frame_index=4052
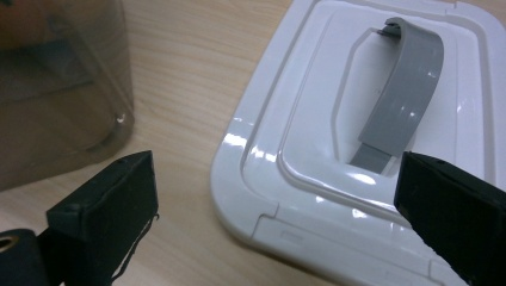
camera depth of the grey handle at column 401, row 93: 14 centimeters
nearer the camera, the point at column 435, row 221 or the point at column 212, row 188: The point at column 435, row 221
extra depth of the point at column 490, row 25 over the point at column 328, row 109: 3 centimeters
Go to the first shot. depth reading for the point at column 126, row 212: 7 centimeters
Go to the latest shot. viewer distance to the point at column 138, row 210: 7 centimeters
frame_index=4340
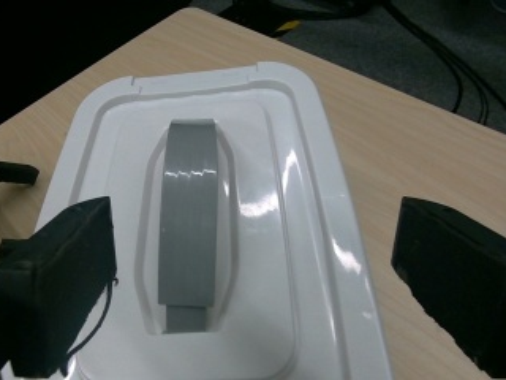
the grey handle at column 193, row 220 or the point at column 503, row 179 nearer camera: The grey handle at column 193, row 220
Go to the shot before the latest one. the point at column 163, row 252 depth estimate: 14 centimeters
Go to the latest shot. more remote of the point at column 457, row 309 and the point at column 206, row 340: The point at column 206, row 340
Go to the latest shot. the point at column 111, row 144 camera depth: 22 centimeters
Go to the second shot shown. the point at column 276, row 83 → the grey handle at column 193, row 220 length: 14 centimeters
